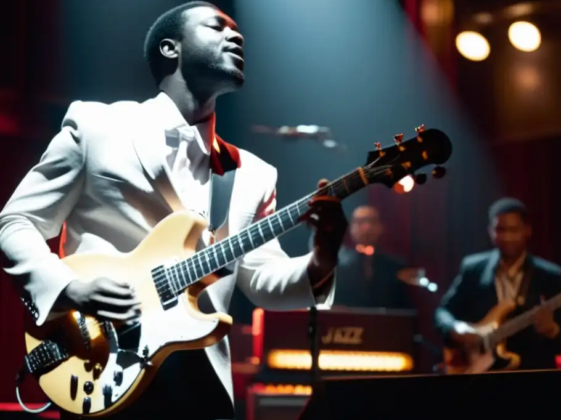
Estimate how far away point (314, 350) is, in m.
3.352
